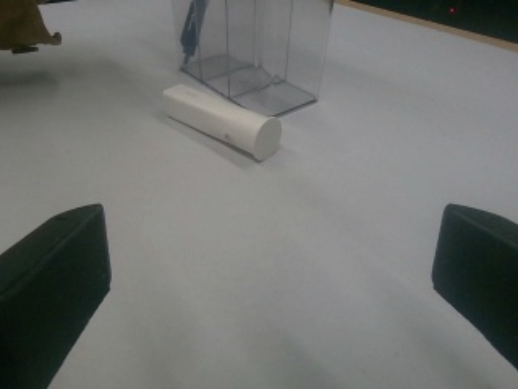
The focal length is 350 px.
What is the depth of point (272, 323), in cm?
13.4
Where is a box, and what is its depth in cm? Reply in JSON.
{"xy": [258, 49], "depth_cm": 22.8}
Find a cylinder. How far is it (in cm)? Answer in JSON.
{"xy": [220, 122], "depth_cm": 21.3}
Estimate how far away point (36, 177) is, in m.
0.203
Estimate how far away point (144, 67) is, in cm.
32.7
